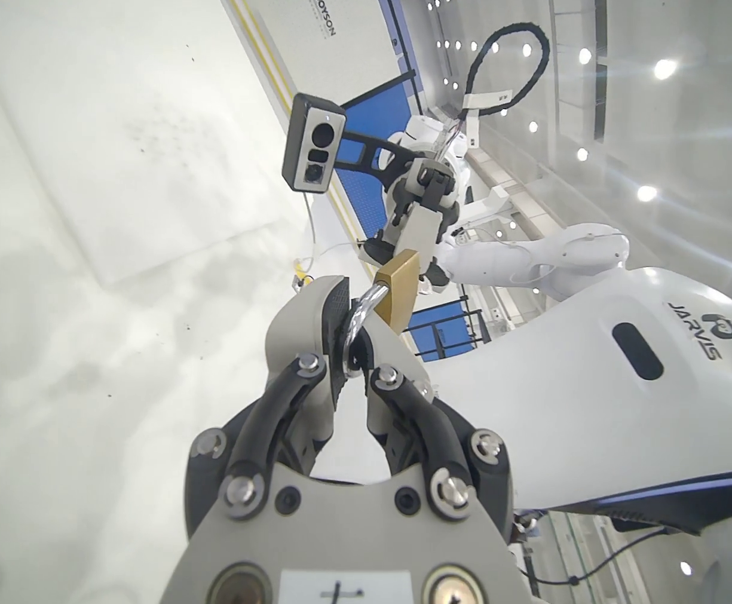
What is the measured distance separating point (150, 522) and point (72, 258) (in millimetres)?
181

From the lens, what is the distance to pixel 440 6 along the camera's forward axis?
4.766m

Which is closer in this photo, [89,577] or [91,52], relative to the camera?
[89,577]

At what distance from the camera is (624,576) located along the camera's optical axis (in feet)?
10.269

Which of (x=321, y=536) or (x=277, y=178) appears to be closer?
(x=321, y=536)

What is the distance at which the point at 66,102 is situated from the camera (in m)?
0.175

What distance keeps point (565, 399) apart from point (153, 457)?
1.294 feet

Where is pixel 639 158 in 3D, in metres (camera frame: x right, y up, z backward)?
(3.535, 1.859, -3.555)

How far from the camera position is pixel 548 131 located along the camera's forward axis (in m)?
4.883

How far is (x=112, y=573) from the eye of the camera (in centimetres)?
14.1

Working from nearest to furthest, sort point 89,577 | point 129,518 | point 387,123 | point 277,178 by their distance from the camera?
1. point 89,577
2. point 129,518
3. point 277,178
4. point 387,123

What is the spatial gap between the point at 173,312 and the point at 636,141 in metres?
5.295

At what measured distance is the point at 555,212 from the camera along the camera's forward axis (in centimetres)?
527.6

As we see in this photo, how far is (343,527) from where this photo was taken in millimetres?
53

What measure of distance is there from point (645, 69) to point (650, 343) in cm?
478.5

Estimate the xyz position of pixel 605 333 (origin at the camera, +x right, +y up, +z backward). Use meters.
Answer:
(0.276, -0.036, -0.328)

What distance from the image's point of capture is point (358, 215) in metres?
3.441

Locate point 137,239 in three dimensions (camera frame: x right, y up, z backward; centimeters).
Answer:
(-18.1, 5.0, -21.3)

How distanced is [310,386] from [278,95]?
3224 mm

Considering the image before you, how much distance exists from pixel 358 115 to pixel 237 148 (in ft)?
9.030

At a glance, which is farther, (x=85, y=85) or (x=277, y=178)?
(x=277, y=178)

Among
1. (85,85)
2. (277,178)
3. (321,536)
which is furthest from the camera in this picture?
(277,178)

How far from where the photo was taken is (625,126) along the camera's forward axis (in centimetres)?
355.7
